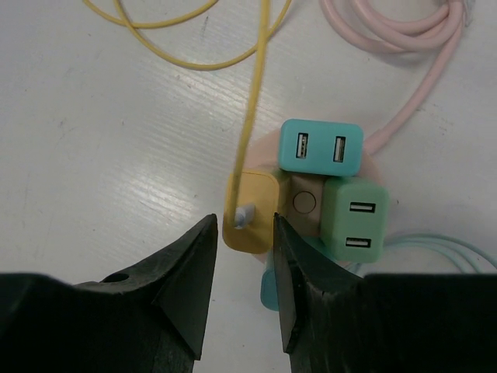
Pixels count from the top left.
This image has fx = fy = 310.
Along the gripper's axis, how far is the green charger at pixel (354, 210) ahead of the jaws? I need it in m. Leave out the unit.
0.006
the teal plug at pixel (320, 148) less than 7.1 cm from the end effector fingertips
yes
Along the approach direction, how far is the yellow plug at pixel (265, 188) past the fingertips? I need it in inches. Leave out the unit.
0.5
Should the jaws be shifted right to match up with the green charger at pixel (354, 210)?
yes
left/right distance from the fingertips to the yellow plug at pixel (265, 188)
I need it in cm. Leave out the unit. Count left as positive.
-1.0
